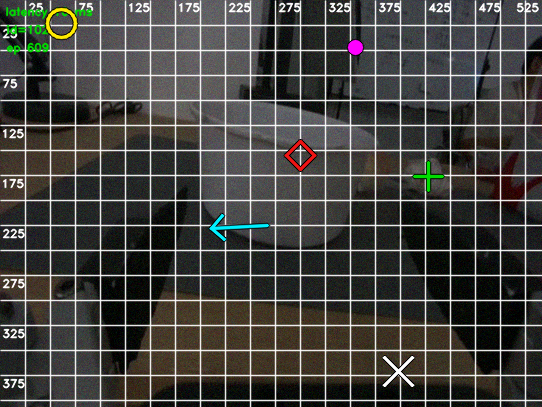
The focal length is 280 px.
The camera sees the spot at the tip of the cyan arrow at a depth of 29.8 centimetres.
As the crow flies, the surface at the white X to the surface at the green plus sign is 39.7 centimetres.
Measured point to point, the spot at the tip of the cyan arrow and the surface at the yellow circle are 67.8 centimetres apart.
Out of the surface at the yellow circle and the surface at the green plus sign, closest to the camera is the surface at the green plus sign.
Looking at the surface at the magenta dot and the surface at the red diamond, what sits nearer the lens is the surface at the red diamond.
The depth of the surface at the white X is 19.0 centimetres.
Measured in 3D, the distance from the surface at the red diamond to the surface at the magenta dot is 163.6 centimetres.
